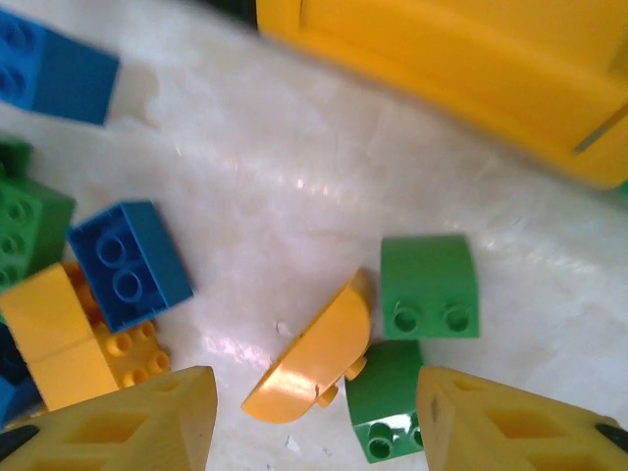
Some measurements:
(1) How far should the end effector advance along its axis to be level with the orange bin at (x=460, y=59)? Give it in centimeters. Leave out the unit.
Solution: 4.6
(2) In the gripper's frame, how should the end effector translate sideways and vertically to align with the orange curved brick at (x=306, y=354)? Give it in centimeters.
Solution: 0.3 to the left, then 2.3 down
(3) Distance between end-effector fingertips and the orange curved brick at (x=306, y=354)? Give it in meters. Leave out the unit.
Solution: 0.042
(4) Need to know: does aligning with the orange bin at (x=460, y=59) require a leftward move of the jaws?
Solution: nope
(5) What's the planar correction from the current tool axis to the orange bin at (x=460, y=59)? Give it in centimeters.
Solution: 3.9 to the right, then 7.1 up
